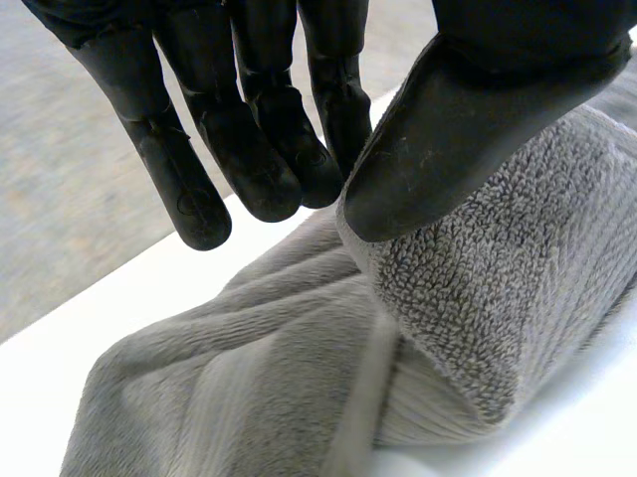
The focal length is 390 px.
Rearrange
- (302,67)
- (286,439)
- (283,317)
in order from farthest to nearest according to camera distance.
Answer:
(302,67) > (283,317) > (286,439)

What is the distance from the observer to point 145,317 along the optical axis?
0.467 metres

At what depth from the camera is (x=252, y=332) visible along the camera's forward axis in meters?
0.226

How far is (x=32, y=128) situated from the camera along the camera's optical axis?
54.1 cm

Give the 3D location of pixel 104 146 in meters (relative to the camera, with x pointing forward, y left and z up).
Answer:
(0.592, 0.329, 0.146)

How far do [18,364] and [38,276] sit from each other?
0.140 meters

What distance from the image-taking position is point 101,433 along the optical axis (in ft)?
0.701

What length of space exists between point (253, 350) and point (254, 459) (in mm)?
53

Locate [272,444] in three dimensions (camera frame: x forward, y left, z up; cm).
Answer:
(18.3, 2.2, -9.6)

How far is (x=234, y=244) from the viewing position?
536 mm

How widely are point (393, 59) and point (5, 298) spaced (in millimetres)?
853

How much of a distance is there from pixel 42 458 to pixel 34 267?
31.8 centimetres

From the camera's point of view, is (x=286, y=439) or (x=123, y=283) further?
(x=123, y=283)

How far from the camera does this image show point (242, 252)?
0.511 m

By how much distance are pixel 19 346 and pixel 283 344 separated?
50.4 cm

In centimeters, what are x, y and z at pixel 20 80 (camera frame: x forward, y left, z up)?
(52.6, 40.6, 21.9)

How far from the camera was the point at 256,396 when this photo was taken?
0.195 meters

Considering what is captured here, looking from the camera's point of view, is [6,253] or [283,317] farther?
[6,253]

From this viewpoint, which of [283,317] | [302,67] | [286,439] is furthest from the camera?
[302,67]

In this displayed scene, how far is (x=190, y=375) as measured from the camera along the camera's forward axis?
8.43 inches

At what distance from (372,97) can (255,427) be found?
80.4cm

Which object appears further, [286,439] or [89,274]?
[89,274]

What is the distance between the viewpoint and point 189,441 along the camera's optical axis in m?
0.199
